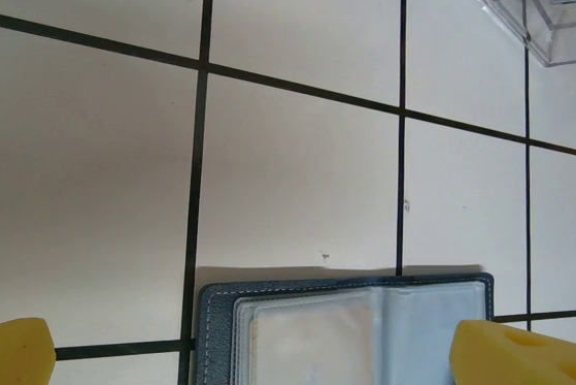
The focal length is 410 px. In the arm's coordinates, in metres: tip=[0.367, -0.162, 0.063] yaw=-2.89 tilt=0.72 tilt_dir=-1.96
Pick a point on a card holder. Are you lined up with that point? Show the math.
Card holder: at (327, 355)
Spot straight below the gripper: (180, 302)
Error right in the image: about 0.054 m
Error up in the image: about -0.022 m
Image right, in the arm's axes = (cos(yaw), sin(yaw)) = (cos(-2.89), sin(-2.89)) = (-0.969, -0.249)
Image up, in the arm's axes = (-sin(yaw), cos(yaw)) = (0.249, -0.969)
Move = error right * image right + error up * image up = 0.054 * (-0.969, -0.249) + (-0.022) * (0.249, -0.969) = (-0.058, 0.008) m
Target = tip + move = (0.367, -0.162) + (-0.058, 0.008) = (0.309, -0.154) m
Distance to move = sqrt((-0.058)^2 + 0.008^2) = 0.059 m
Lined up (within 0.02 m)? 0.059 >= 0.02, so no
